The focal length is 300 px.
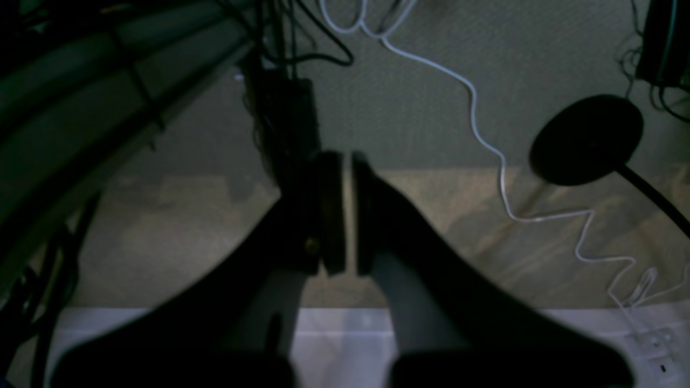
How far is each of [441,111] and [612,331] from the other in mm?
1144

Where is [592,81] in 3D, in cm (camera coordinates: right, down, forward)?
(49.6, -22.8, 58.7)

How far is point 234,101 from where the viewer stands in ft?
2.001

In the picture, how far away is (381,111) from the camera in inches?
24.54

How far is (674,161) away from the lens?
2.328 feet

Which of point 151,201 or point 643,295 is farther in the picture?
point 643,295

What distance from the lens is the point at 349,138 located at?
26.05 inches

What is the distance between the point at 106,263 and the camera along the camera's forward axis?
3.040ft

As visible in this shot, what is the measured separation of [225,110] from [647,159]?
98.9 centimetres

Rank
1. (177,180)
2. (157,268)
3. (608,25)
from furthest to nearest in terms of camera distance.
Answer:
(157,268)
(177,180)
(608,25)

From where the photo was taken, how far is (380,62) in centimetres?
56.1

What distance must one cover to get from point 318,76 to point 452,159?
35.9 centimetres

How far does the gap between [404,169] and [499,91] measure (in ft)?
0.840

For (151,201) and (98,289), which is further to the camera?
(98,289)

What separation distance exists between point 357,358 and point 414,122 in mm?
866

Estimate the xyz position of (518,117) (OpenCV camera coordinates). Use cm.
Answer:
(37.3, -16.7, 63.4)

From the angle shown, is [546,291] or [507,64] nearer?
[507,64]

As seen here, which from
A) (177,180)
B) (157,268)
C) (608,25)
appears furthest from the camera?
(157,268)

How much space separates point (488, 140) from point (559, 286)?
2.291ft

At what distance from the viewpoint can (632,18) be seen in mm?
519

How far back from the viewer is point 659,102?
2.024 feet

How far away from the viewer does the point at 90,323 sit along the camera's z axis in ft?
3.443

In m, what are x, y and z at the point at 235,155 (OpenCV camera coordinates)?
(-0.258, -0.091, 0.689)
